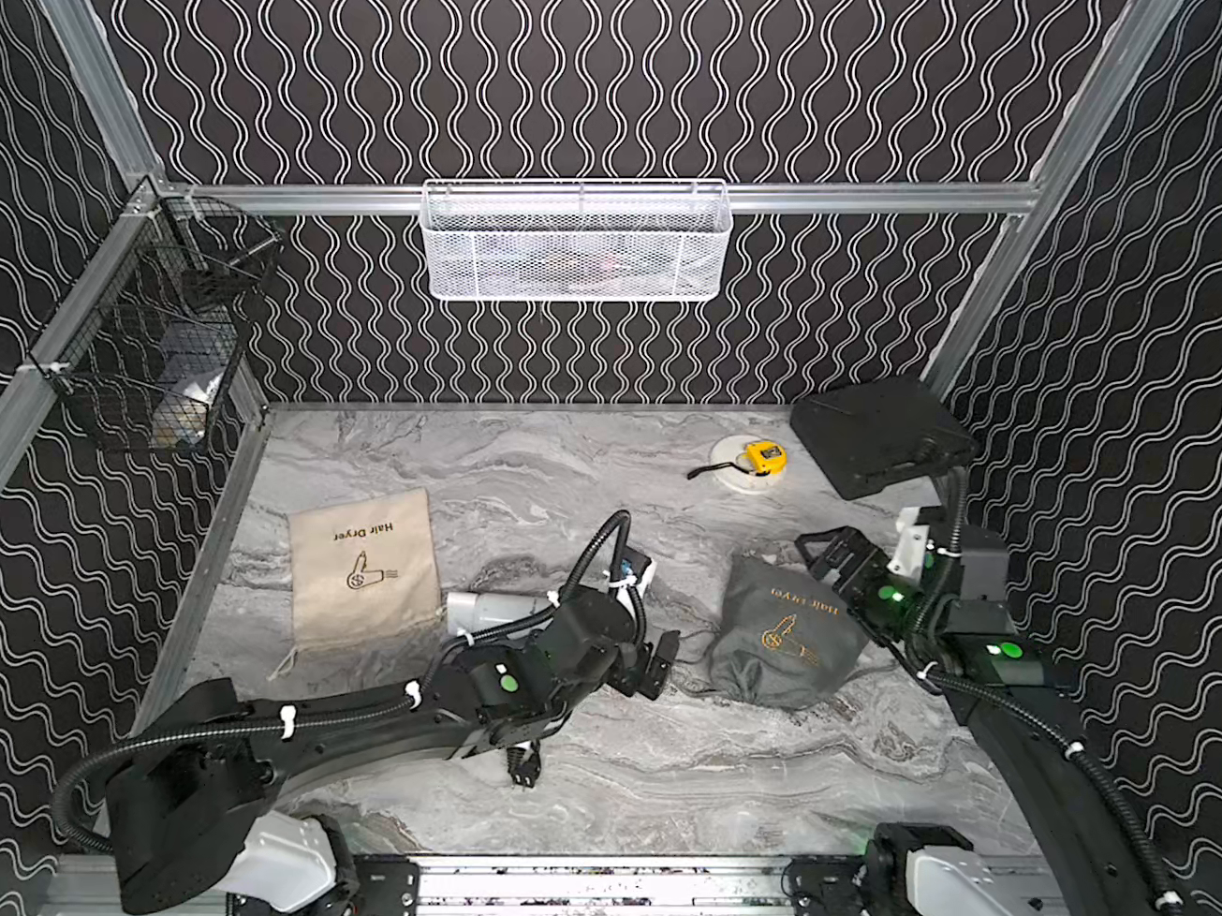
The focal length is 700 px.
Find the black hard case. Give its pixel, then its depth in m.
(856, 436), 1.132 m
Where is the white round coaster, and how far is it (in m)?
(730, 449), 1.168 m
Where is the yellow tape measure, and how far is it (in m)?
(768, 457), 1.126 m
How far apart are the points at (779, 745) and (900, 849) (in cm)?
21.2
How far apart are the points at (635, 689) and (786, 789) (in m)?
0.29
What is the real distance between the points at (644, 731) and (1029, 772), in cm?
45.2
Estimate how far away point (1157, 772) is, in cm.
76.6
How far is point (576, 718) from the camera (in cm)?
88.8
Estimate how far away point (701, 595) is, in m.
1.01
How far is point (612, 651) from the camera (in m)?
0.59
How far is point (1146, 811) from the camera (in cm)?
77.9
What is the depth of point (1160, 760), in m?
0.76
